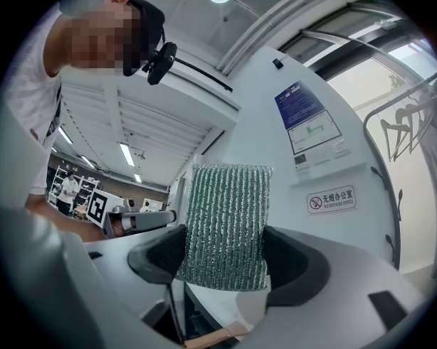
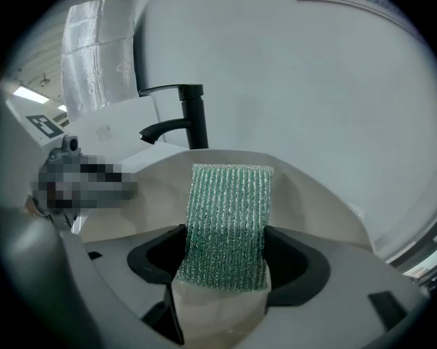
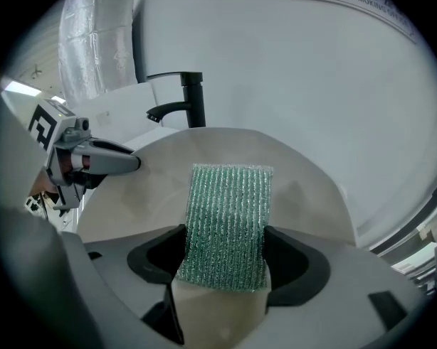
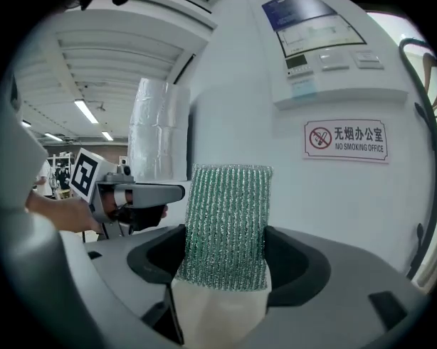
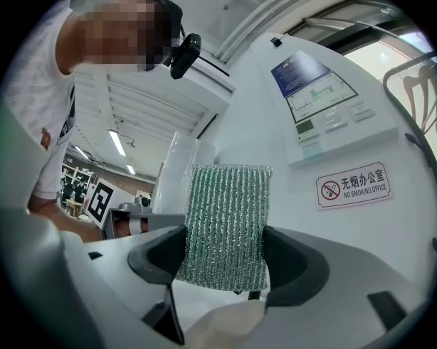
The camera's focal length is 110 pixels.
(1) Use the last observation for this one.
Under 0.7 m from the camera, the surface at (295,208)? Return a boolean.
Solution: True
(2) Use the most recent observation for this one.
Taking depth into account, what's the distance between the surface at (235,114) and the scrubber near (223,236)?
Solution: 1.130 m.
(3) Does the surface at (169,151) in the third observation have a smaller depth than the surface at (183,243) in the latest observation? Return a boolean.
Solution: False
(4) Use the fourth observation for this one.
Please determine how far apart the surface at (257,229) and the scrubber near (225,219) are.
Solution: 0.027 m.
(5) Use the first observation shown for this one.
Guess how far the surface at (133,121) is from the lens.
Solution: 1.723 m.
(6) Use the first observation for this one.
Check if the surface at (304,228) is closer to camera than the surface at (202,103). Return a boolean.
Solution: True
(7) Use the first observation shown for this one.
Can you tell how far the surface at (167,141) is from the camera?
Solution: 2.319 m.
